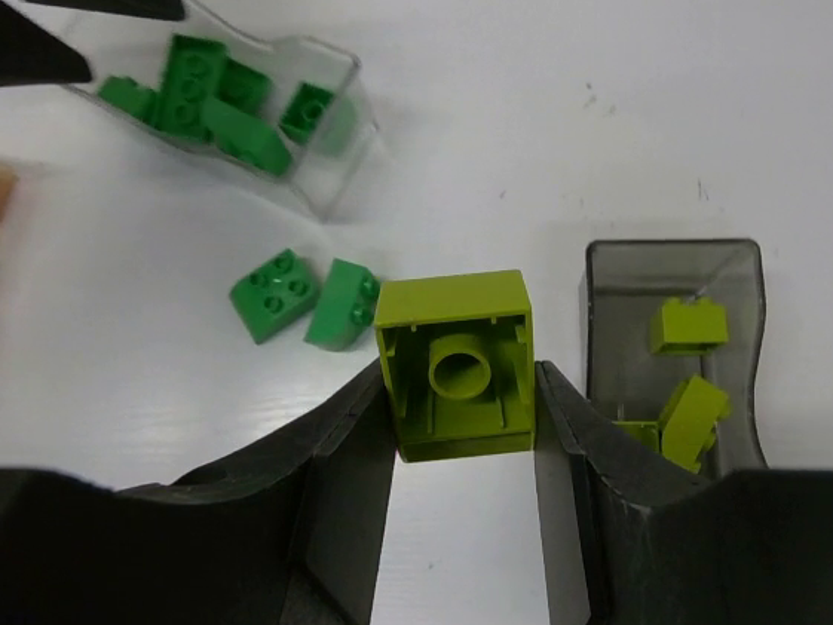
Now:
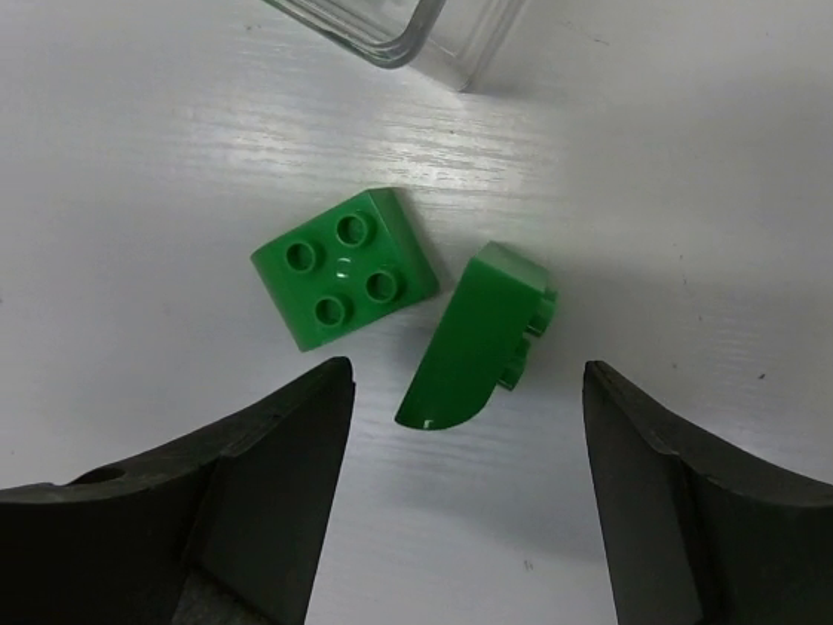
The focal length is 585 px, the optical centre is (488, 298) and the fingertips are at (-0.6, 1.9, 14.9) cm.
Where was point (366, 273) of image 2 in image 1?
[288, 281]
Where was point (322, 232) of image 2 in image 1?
[265, 268]
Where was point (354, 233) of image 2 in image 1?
[282, 264]
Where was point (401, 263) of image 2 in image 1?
[303, 277]
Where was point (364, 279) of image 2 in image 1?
[287, 284]
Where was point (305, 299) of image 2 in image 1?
[258, 299]
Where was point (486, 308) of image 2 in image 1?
[340, 279]
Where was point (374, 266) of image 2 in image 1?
[292, 277]
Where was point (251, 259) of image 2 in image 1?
[227, 296]
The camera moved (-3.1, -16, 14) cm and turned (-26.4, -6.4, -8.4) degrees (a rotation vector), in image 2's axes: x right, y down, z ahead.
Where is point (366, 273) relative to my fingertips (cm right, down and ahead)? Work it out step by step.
Same point in image 1: (288, 281)
Lens distortion: small
Without the rotation = (288, 281) rotated by (26.4, 6.4, 8.4) degrees = (363, -37)
Parallax in y = -37 - 273 = -310 px
Pixels from centre = -37 - 298 = -335 px
Depth = (focal length * move down - pixels from centre * move ahead) / parallax = (585 * (-16) - (-335) * 14) / (-310) = (-9360 - (-4690)) / (-310) = -4670 / (-310) = 15.1 cm
Right of the camera = (x - centre x) * depth / focal length = (366 - 488) * 15.1 / 585 = -3.1 cm
Down from the camera = (y - centre y) * depth / focal length = (273 - 298) * 15.1 / 585 = -0.6 cm
From the fingertips = (right, down, depth) - fingertips = (-3.1, -0.6, 15.1) - (-0.6, 1.9, 14.9) = (-2.5, -2.5, 0.2) cm
Would closing now pinch that exact spot? no
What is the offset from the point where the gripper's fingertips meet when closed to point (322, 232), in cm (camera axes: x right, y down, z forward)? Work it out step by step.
Same point in image 1: (265, 268)
Lens distortion: small
Without the rotation = (265, 268) rotated by (26.4, 6.4, 8.4) degrees = (339, -57)
Parallax in y = -57 - 232 = -289 px
Pixels from centre = -57 - 298 = -355 px
Depth = (focal length * move down - pixels from centre * move ahead) / parallax = (585 * (-16) - (-355) * 14) / (-289) = (-9360 - (-4970)) / (-289) = -4390 / (-289) = 15.2 cm
Right of the camera = (x - centre x) * depth / focal length = (322 - 488) * 15.2 / 585 = -4.3 cm
Down from the camera = (y - centre y) * depth / focal length = (232 - 298) * 15.2 / 585 = -1.7 cm
From the fingertips = (right, down, depth) - fingertips = (-4.3, -1.7, 15.2) - (-0.6, 1.9, 14.9) = (-3.7, -3.6, 0.3) cm
Would closing now pinch that exact spot? no
